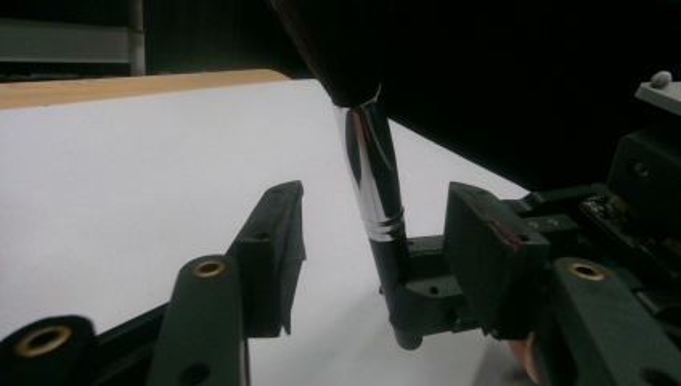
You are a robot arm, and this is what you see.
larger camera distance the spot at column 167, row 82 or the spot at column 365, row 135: spot at column 167, row 82
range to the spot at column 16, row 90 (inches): 14.1
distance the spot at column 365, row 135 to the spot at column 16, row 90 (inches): 17.6
